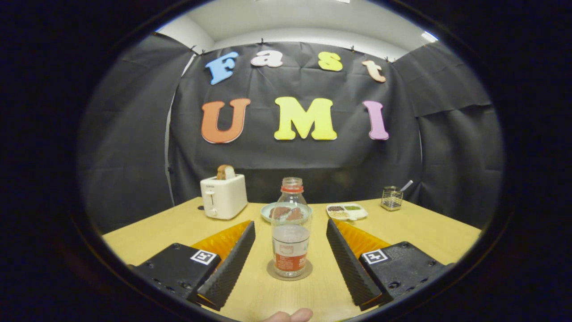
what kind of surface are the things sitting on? they're on a light wood-coloured table.
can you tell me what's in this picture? a fisheye view of a gripper's two jaws on either side of a clear bottle on a table, with a toaster and a few other items behind it and colourful letters spelling "fast umi" on a black backdrop.
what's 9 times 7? it's 63
So is the toaster at x=223, y=196 further from the camera than 91 cm, would you say? (yes/no) no
What is the distance between the divided tray at x=347, y=211 and the surface at x=177, y=115, measured point to point? I'd say 116.1 cm.
Camera distance of the bottle label at x=290, y=252? 18.6 cm or so.
When you look at this photo, can you tell me which of the two, the plate at x=267, y=209 or the surface at x=384, y=141, is positioned farther away from the camera that took it? Looks like the surface at x=384, y=141.
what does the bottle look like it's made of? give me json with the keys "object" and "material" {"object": "bottle", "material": "clear plastic"}
